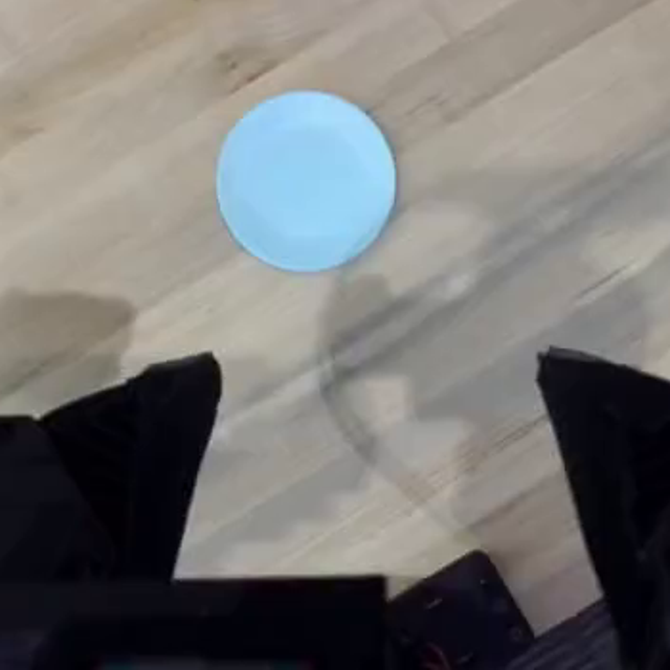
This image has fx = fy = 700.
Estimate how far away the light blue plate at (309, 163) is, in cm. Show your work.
Real size ≈ 11.4 cm
Edge pixels: (306, 92), (306, 270)
Size in pixels = 270 - 92 = 178 px
Distance = focal length * real size / size in pixels = 700 * 11.4 / 178 = 44.8 cm
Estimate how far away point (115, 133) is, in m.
0.46
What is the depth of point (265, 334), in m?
0.46
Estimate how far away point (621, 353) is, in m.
0.45
